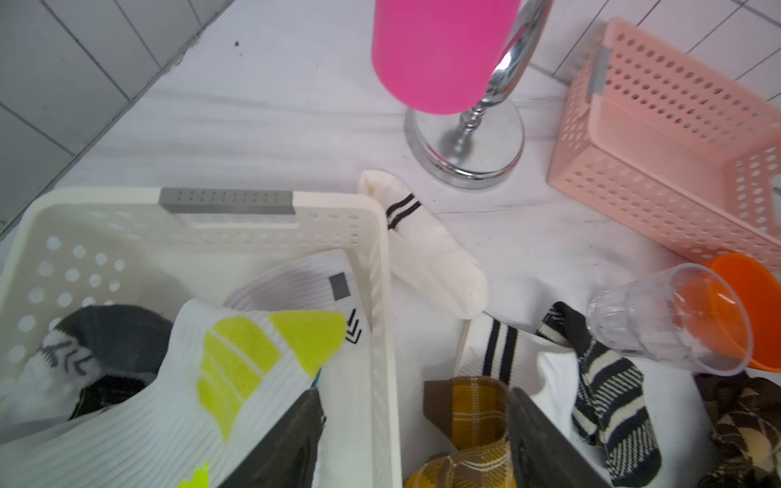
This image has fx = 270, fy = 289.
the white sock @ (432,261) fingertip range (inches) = 7
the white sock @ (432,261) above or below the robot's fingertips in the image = above
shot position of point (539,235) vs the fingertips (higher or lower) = higher
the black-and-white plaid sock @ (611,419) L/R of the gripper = right
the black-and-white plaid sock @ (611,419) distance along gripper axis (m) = 0.09
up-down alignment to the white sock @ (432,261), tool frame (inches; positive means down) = 2
